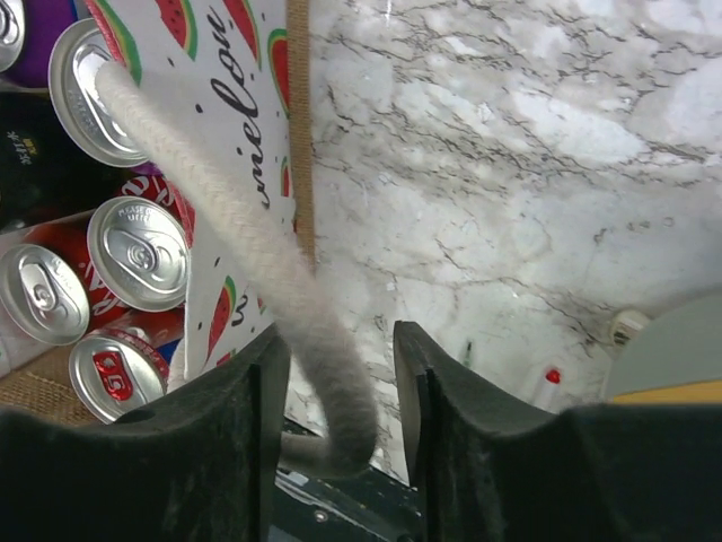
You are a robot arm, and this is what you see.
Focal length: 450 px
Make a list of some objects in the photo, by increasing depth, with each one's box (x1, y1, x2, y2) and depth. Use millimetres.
soda can: [49, 19, 148, 168], 167 mm
soda can: [0, 93, 123, 233], 178 mm
soda can: [116, 175, 180, 220], 191 mm
soda can: [87, 196, 190, 312], 193 mm
soda can: [69, 308, 184, 423], 198 mm
soda can: [0, 216, 129, 346], 212 mm

